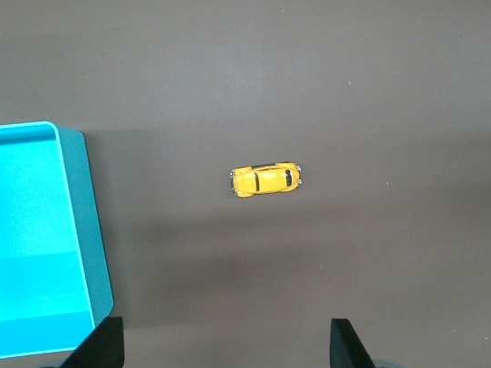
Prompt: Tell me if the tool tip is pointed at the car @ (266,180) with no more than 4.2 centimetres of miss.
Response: no

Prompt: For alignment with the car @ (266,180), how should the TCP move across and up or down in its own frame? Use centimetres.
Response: 3.4 centimetres right, then 4.8 centimetres up

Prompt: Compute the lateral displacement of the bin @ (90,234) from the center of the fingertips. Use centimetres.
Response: 23.0 centimetres left

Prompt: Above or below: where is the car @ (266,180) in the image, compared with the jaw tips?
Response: above

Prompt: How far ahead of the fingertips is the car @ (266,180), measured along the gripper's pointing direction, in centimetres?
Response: 38.3 centimetres

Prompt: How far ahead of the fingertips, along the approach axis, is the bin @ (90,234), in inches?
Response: 14.0 inches

